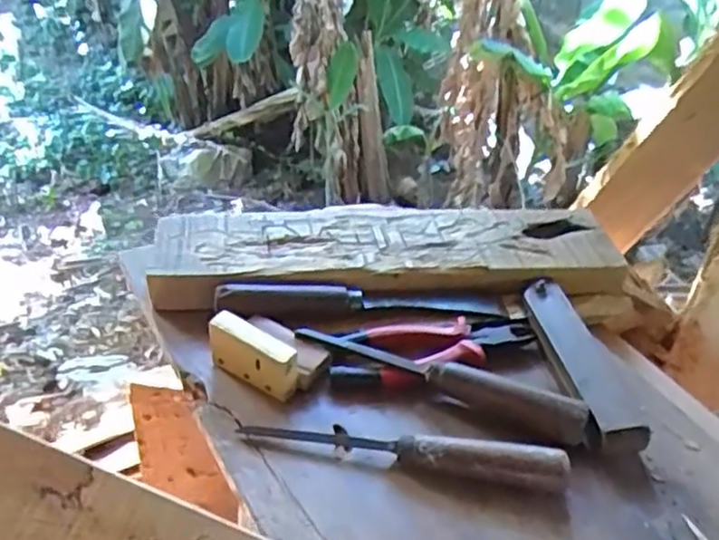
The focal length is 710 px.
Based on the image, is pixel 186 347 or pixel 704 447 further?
pixel 186 347

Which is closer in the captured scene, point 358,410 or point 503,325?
point 358,410

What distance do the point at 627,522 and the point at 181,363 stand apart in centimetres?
36.5

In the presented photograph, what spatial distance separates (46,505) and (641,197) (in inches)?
36.63

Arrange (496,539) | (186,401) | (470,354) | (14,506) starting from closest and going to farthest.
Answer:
(14,506)
(496,539)
(470,354)
(186,401)

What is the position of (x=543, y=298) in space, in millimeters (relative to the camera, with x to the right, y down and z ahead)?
(173, 27, 664)

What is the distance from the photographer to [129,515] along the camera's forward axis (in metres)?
0.261

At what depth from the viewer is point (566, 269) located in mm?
680

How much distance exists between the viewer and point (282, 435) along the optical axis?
1.755 ft

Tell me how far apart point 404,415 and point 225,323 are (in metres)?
0.163

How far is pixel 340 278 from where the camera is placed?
2.163ft

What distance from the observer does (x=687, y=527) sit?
0.488 meters

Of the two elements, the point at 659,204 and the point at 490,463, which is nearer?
the point at 490,463

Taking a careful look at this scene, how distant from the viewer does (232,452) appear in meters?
0.531

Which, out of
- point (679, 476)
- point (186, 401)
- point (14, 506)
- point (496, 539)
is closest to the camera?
point (14, 506)

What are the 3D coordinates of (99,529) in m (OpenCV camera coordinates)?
(-0.095, 0.095, 0.257)

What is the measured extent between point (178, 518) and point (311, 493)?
26.0 centimetres

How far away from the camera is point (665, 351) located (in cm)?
91.6

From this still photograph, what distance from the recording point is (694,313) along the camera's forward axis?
0.852 metres

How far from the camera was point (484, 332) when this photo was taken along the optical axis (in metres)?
0.628

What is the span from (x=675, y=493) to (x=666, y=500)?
0.011 meters

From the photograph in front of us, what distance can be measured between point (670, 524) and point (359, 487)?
0.218 metres

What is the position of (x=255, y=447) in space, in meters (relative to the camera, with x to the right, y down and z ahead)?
(-0.078, 0.134, 0.533)
